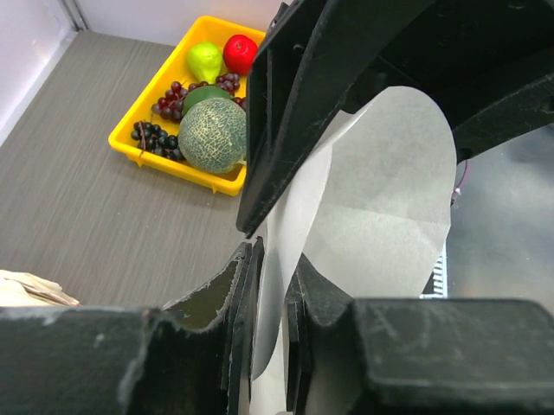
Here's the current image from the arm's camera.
> Is the melon near (212, 129) located on the left relative to the gripper in this image? (yes/no)
yes
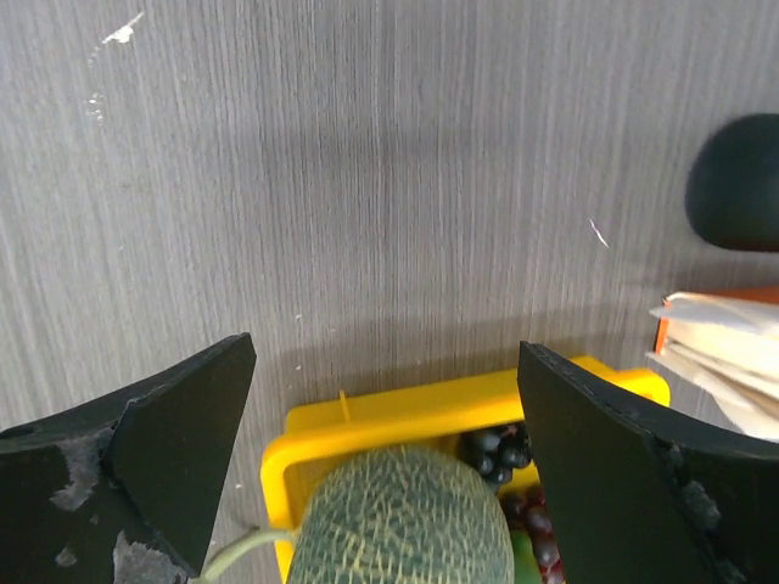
> Is the yellow tray near (325, 432) located on the left relative to the gripper in this image? (yes/no)
yes
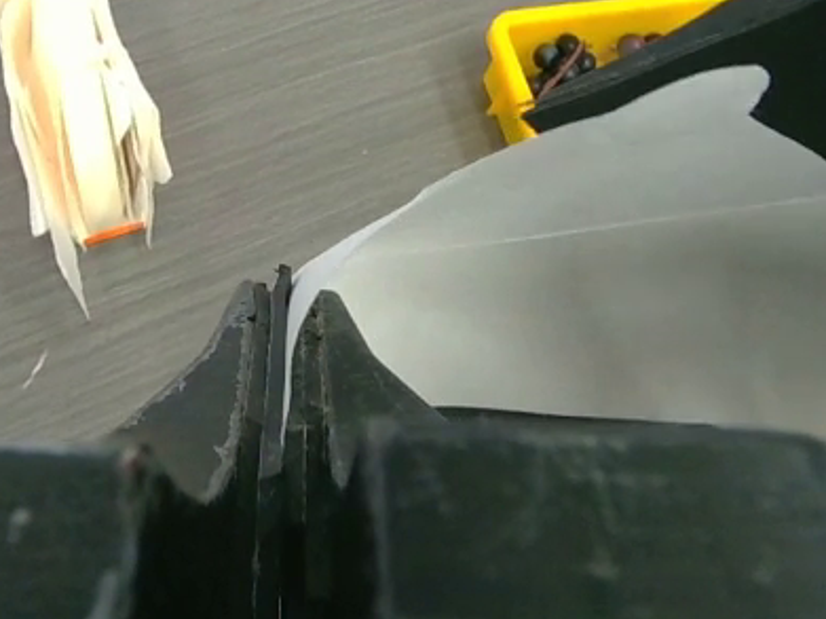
> Is the paper near (83, 110) located on the left relative to the gripper in this image? (yes/no)
yes
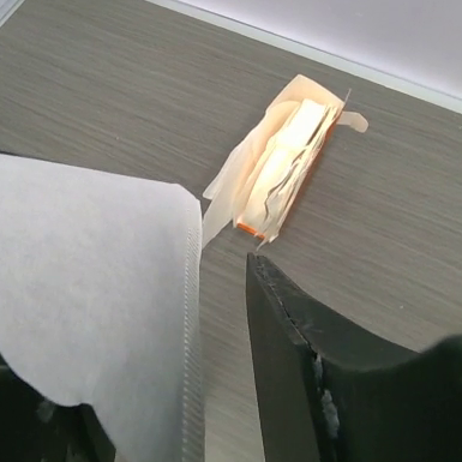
> Is the paper near (253, 190) located on the left relative to the gripper in this image? (yes/no)
no
